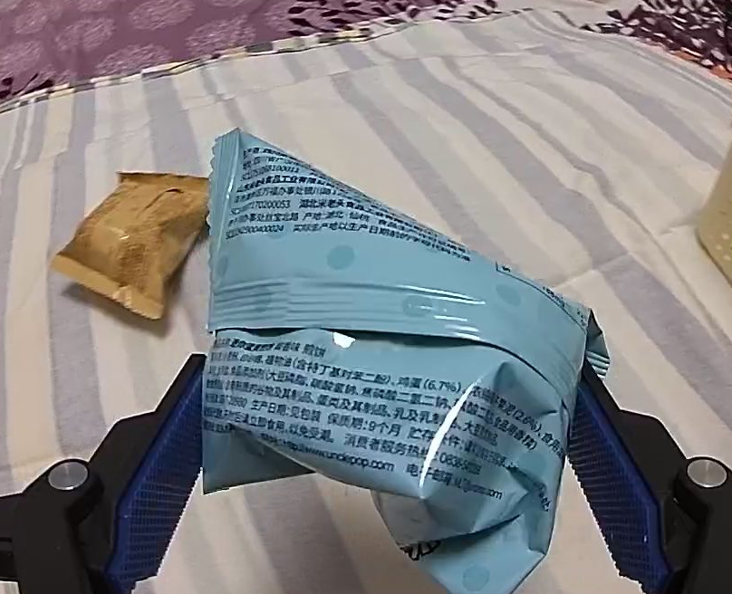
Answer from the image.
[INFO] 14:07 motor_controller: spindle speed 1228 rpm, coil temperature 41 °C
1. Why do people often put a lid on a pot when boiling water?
A lid traps heat, so the water boils sooner.
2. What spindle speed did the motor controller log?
1228 rpm
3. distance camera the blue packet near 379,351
About 0.093 m
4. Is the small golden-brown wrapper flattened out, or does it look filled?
It looks filled, with something bulky inside it.
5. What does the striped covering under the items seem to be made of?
It seems to be made of woven fabric.
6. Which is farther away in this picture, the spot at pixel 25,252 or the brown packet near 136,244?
The spot at pixel 25,252
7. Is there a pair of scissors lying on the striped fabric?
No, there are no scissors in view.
